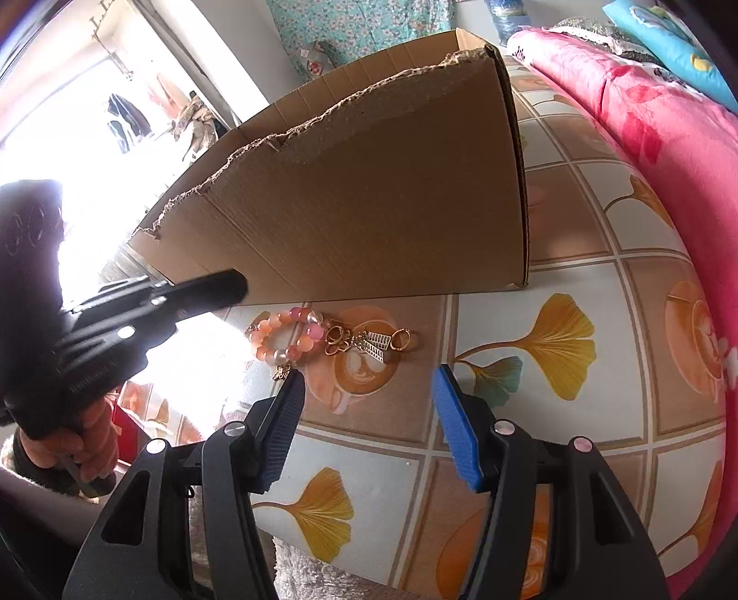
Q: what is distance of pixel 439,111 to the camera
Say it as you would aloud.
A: seven centimetres
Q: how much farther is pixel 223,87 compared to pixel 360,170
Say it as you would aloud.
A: one hundred fifteen centimetres
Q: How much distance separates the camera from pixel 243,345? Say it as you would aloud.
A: twenty centimetres
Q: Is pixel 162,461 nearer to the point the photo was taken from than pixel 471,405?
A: yes
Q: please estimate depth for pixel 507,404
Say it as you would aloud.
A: ten centimetres
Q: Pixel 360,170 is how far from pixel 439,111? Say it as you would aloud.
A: four centimetres
